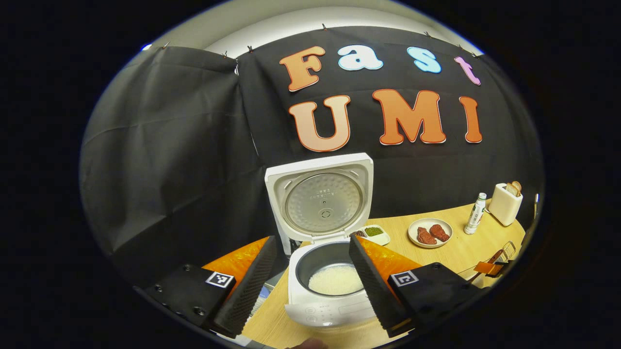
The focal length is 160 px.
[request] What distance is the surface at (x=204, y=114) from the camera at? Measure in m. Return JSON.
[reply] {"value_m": 0.578}
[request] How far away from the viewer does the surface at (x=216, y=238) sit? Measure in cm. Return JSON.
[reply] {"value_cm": 56.9}
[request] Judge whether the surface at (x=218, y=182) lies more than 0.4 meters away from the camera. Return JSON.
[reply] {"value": true}
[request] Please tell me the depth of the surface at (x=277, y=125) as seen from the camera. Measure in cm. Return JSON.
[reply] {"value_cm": 88.7}
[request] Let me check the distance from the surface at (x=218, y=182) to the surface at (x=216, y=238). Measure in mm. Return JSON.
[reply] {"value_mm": 303}
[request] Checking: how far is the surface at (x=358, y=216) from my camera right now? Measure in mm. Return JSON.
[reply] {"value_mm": 390}
